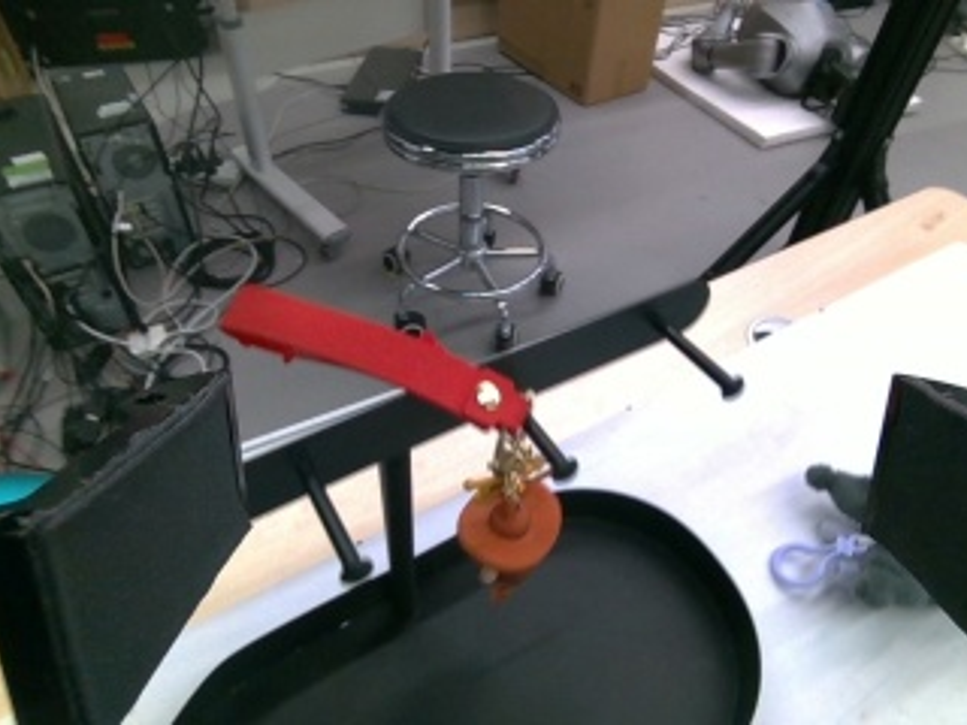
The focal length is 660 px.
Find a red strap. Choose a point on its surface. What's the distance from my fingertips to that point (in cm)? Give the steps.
Where the fingertips would meet: at (545, 406), depth ≈ 11.4 cm
Red strap: at (279, 324), depth ≈ 21.3 cm
Ahead = object depth − fingertip depth = 21.3 − 11.4 = 9.9 cm
Right of the fingertips ≈ -7.8 cm
Down from the fingertips ≈ -2.0 cm
Distance = √(ahead² + right² + down²) = √(9.9² + (-7.8)² + (-2.0)²) = 12.8 cm
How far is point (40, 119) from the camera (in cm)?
125.9
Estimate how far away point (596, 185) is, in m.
1.819
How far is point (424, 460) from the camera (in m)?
0.429
